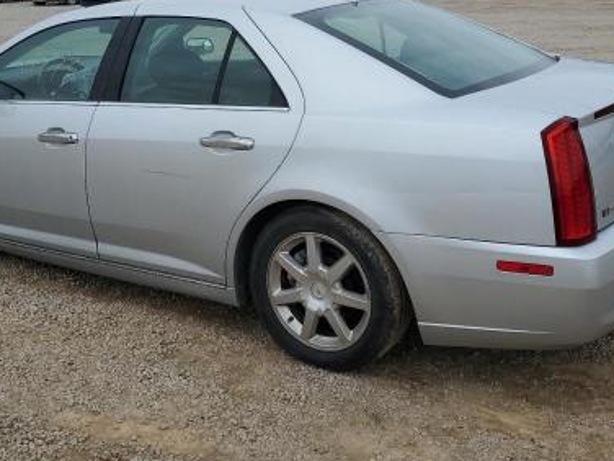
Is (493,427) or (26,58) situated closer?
(493,427)

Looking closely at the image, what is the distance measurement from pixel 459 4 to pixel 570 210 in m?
30.2

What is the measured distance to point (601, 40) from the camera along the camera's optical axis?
1668 centimetres

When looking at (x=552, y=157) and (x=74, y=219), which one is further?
(x=74, y=219)

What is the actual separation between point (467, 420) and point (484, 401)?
16 centimetres

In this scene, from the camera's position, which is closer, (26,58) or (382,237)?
(382,237)

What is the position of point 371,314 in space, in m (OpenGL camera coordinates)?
(0.24, -0.31, -3.40)

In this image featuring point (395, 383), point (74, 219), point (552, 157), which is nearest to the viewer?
point (552, 157)

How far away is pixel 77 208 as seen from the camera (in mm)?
4172

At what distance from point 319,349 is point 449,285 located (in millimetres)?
674

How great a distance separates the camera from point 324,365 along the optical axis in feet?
11.8

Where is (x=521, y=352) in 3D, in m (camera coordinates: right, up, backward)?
(0.90, -0.51, -3.81)

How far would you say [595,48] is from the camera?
1523 centimetres

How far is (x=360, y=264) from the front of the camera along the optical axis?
336cm

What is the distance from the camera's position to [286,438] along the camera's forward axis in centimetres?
319

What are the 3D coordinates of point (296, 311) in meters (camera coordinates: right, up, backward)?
(-0.04, -0.33, -3.69)

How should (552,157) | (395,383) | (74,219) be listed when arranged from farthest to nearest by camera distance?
(74,219) → (395,383) → (552,157)

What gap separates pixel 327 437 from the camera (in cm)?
320

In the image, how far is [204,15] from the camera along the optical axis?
393 centimetres

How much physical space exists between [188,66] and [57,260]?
123 centimetres

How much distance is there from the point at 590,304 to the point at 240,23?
6.02 feet

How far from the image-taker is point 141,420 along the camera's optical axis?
10.9ft

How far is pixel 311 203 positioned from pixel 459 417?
0.96 metres
